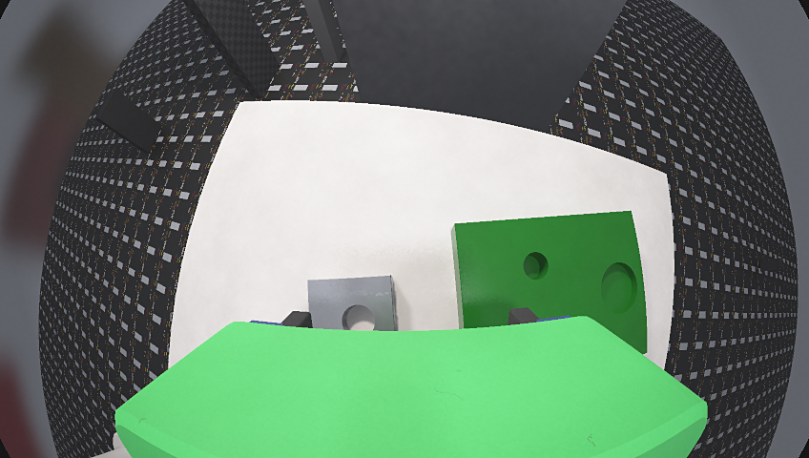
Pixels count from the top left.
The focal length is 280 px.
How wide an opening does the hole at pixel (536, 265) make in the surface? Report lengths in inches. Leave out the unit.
0.9
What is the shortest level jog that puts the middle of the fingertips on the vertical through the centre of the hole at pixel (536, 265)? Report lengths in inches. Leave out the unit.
4.0
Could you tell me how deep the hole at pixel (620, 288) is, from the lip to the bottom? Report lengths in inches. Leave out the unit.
0.3
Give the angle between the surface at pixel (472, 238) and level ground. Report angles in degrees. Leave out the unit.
0
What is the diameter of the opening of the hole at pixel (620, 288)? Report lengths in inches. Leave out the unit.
1.8
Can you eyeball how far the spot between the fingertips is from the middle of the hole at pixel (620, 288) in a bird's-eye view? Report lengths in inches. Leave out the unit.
7.0
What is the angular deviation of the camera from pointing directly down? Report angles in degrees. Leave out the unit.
14
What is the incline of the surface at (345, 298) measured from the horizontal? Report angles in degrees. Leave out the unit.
0
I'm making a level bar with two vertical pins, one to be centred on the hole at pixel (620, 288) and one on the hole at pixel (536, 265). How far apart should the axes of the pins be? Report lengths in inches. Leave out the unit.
3.4
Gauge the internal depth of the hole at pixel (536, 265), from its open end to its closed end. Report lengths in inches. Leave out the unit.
0.7
